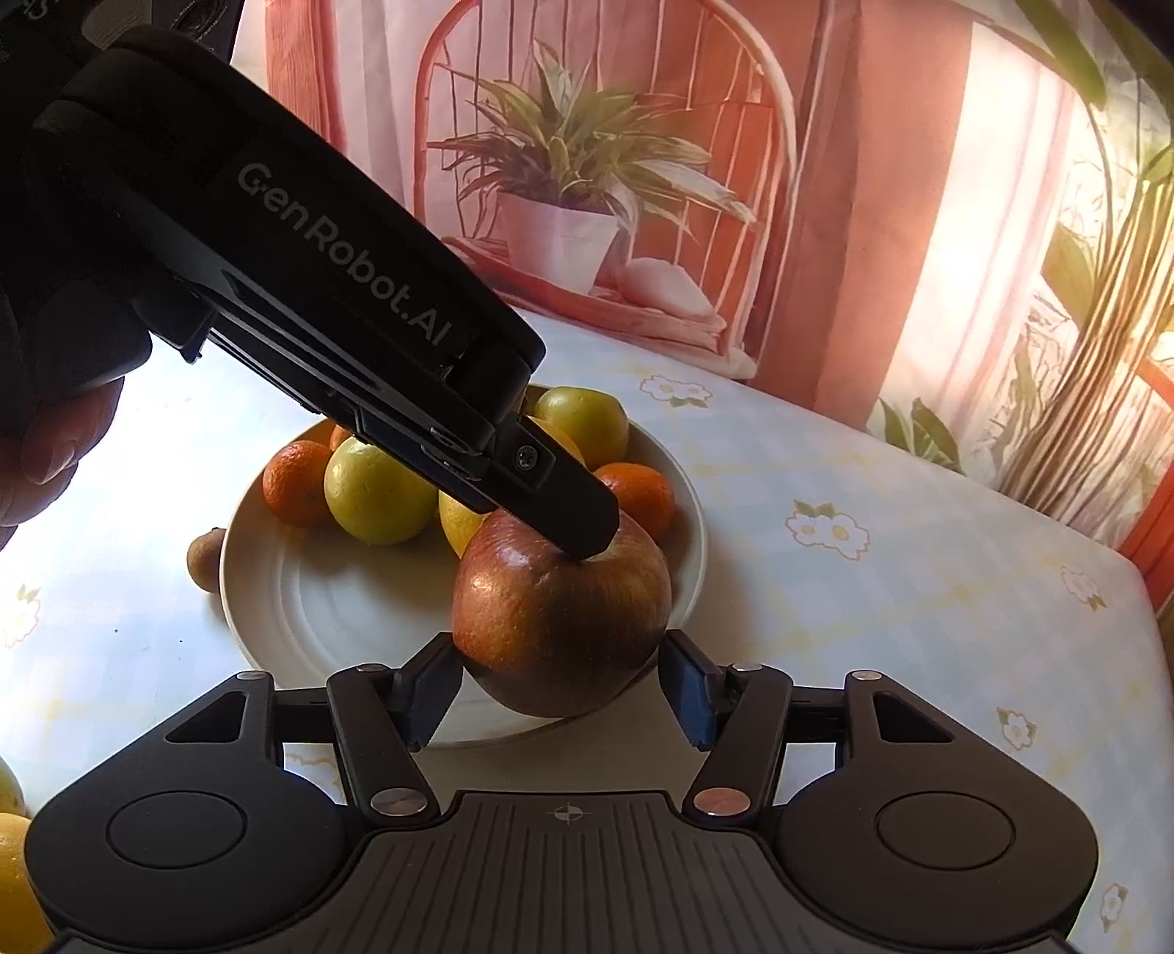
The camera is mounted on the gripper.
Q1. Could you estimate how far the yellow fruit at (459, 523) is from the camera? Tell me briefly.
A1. Maybe 0.188 m.

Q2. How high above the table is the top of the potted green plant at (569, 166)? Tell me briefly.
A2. Its top is 0.184 m up.

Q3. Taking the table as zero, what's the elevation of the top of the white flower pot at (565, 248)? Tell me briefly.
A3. It reaches 0.056 m.

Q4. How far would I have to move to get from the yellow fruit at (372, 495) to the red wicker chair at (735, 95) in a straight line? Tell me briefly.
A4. They're about 0.384 m apart.

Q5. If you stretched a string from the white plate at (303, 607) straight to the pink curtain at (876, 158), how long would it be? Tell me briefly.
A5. Best guess: 0.450 m.

